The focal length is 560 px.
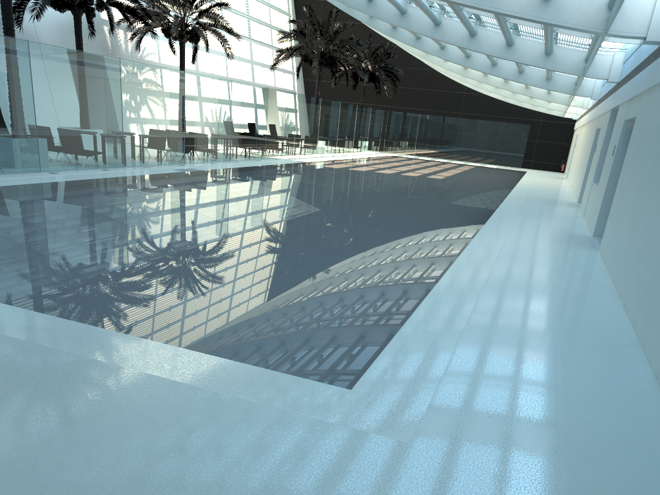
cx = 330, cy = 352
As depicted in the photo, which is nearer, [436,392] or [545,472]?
[545,472]

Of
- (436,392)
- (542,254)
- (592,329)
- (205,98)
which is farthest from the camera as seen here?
(205,98)

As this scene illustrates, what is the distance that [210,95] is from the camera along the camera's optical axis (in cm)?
1821

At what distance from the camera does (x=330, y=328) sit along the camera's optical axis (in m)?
5.16

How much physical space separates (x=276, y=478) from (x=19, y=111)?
40.6 ft

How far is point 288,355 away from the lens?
4.48 metres

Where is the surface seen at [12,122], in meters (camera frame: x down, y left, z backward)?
(-4.80, 6.65, -11.78)

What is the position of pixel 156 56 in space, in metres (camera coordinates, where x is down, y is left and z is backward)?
(-13.29, 7.81, -25.26)

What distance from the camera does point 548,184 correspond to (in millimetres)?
25410

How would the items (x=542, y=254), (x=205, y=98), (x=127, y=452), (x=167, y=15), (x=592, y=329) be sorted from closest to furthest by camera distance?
(x=127, y=452)
(x=592, y=329)
(x=542, y=254)
(x=205, y=98)
(x=167, y=15)

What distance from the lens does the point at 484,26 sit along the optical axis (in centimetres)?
1411

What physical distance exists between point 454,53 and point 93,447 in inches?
823

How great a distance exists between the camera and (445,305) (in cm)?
613

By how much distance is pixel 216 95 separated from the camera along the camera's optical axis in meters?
18.5

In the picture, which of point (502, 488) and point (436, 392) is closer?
point (502, 488)

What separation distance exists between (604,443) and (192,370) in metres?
2.80

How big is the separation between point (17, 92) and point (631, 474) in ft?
43.7

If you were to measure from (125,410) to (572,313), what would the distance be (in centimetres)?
491

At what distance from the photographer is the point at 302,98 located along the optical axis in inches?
975

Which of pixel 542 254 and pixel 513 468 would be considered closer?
pixel 513 468

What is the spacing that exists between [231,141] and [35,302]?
653 inches

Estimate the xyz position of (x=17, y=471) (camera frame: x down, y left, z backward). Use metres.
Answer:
(0.58, 1.52, -2.73)

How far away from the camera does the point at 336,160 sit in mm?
26889
